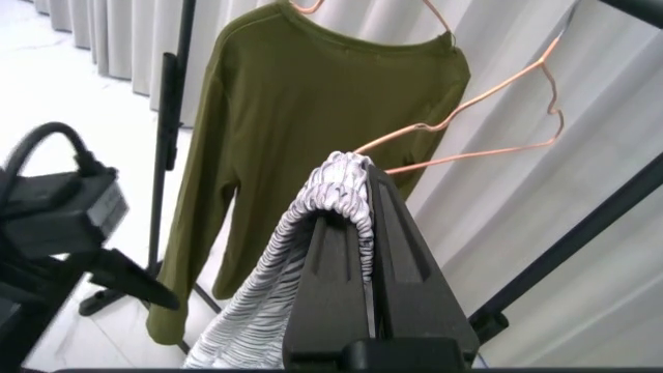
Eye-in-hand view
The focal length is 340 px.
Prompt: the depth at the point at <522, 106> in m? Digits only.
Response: 0.886

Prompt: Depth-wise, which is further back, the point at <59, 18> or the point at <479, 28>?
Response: point at <59, 18>

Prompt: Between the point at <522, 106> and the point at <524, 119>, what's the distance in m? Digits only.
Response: 0.038

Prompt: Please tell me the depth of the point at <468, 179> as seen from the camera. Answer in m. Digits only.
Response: 1.024

